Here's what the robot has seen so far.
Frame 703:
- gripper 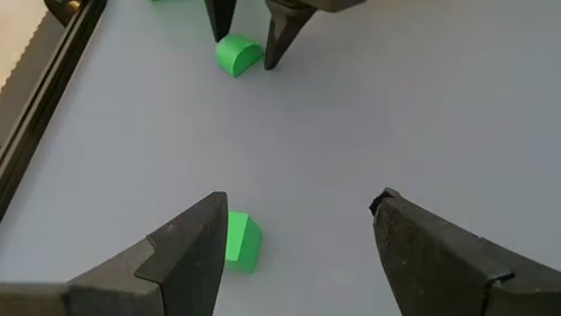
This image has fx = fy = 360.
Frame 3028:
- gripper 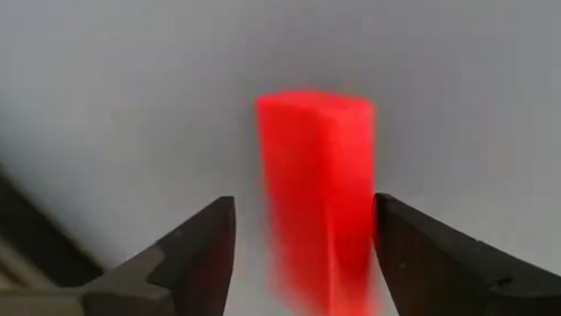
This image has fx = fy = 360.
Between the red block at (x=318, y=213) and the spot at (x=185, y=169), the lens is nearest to the red block at (x=318, y=213).
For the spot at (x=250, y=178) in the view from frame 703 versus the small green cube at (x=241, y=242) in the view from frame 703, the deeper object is the spot at (x=250, y=178) in the view from frame 703.
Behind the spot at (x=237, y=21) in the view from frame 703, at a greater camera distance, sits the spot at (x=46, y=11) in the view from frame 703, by one hundred ninety-seven centimetres.
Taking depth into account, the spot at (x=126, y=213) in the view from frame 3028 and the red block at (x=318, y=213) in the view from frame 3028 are seven centimetres apart.
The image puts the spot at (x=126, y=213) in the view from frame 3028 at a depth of thirteen centimetres.
